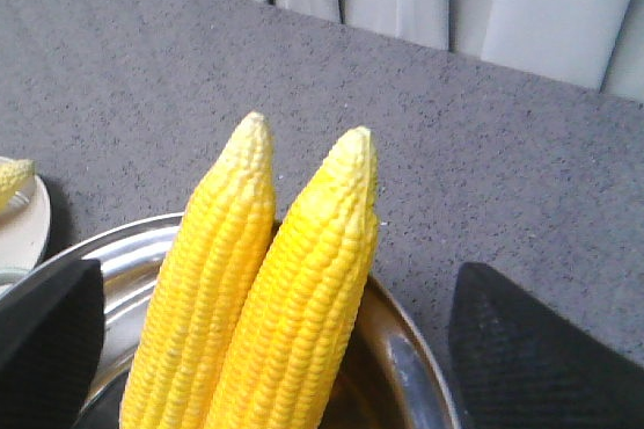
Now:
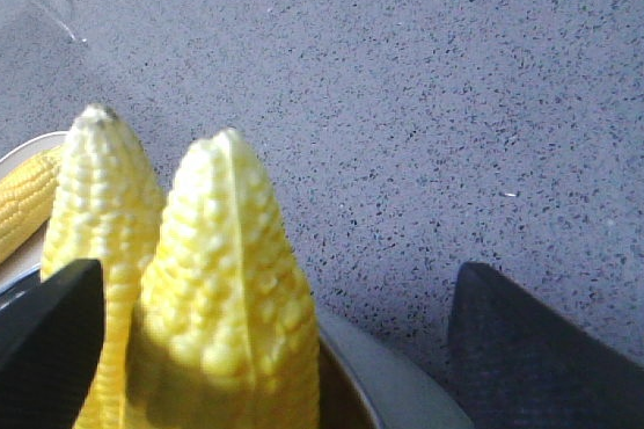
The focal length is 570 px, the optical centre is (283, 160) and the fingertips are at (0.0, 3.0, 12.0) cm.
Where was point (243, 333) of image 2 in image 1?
[362, 221]
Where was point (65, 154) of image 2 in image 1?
[238, 136]
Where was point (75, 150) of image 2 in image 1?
[249, 134]
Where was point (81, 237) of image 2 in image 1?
[241, 183]
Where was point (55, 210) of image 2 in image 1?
[219, 168]
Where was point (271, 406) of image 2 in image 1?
[365, 260]
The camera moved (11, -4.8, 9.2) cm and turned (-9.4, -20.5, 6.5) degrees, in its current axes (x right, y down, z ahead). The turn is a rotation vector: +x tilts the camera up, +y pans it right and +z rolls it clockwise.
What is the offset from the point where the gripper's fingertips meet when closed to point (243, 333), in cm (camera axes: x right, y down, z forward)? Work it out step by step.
Same point in image 1: (362, 221)
Lens distortion: small
With the camera's turn undone = (362, 221) rotated by (9.4, 20.5, -6.5) degrees = (592, 105)
Shift in x = 592 - 243 = 349 px
Pixels from centre = 592 - 283 = 309 px
Depth = (focal length × move right - pixels from centre × move ahead) / shift = (570 × 11 - 309 × 9.2) / 349 = (6270 - 2842.8) / 349 = 3427.2 / 349 = 9.8 cm
Right of the camera = (x - centre x) × depth / focal length = (243 - 283) × 9.8 / 570 = -0.7 cm
Down from the camera = (y - centre y) × depth / focal length = (333 - 160) × 9.8 / 570 = 3.0 cm
Offset = (right, down, depth) - fingertips = (-0.7, 3.0, 9.8) - (0.0, 3.0, 12.0) = (-0.7, 0.0, -2.2) cm
Between the fingers? yes
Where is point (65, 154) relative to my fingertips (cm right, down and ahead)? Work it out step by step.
Same point in image 1: (238, 136)
Lens distortion: small
With the camera's turn undone = (238, 136) rotated by (9.4, 20.5, -6.5) degrees = (439, 31)
Shift in x = 439 - 65 = 374 px
Pixels from centre = 439 - 283 = 156 px
Depth = (focal length × move right - pixels from centre × move ahead) / shift = (570 × 11 - 156 × 9.2) / 374 = (6270 - 1435.2) / 374 = 4834.8 / 374 = 12.9 cm
Right of the camera = (x - centre x) × depth / focal length = (65 - 283) × 12.9 / 570 = -4.9 cm
Down from the camera = (y - centre y) × depth / focal length = (154 - 160) × 12.9 / 570 = -0.1 cm
Offset = (right, down, depth) - fingertips = (-4.9, -0.1, 12.9) - (0.0, 3.0, 12.0) = (-4.9, -3.1, 0.9) cm
Between the fingers? no
